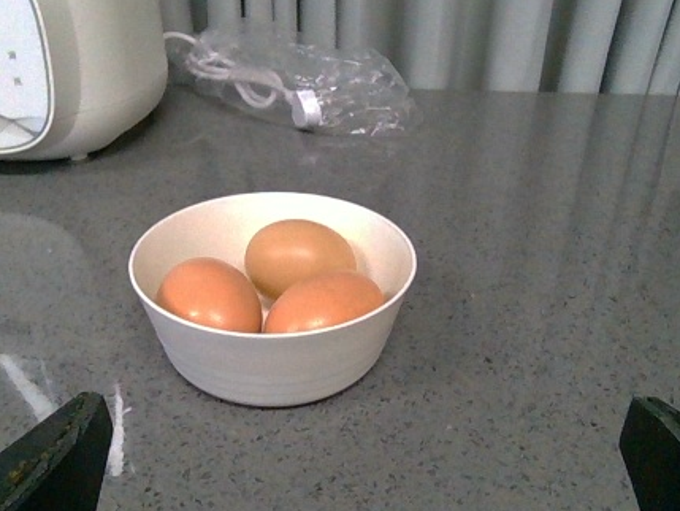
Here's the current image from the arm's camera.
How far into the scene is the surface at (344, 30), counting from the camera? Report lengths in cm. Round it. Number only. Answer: 65
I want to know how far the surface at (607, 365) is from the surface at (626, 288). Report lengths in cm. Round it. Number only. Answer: 7
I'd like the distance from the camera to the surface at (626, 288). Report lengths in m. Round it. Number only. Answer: 0.34
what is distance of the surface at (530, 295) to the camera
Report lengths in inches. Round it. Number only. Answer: 13
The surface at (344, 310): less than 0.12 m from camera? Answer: No
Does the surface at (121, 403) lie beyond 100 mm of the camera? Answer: Yes
